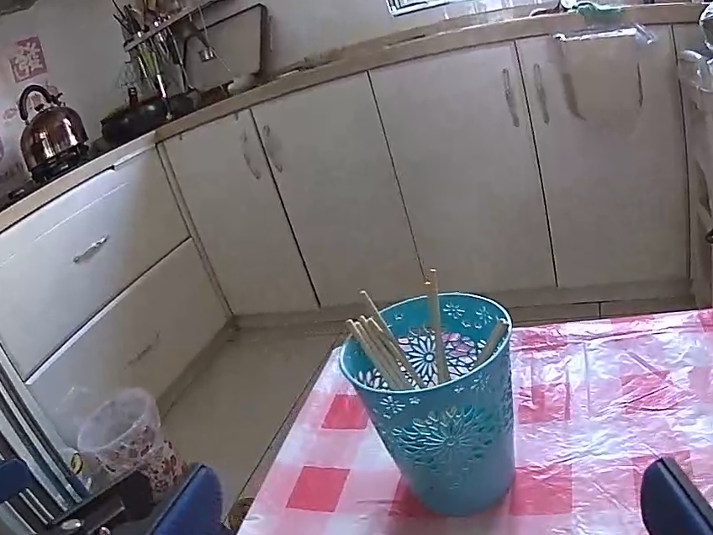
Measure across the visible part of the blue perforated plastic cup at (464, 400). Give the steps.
Physical span ~ 10.6 cm
Edges: (382, 439), (510, 379)
Apparent span = sqrt((510 - 382)**2 + (439 - 379)**2) = 141 px
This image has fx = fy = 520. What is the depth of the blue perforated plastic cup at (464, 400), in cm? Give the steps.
Distance from the camera = focal length * physical span / apparent span = 520 * 10.6 / 141 = 39.1 cm
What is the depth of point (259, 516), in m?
0.467
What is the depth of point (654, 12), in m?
0.924
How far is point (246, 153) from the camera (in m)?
1.365
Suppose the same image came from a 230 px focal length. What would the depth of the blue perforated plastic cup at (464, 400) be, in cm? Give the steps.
Distance from the camera = focal length * physical span / apparent span = 230 * 10.6 / 141 = 17.3 cm
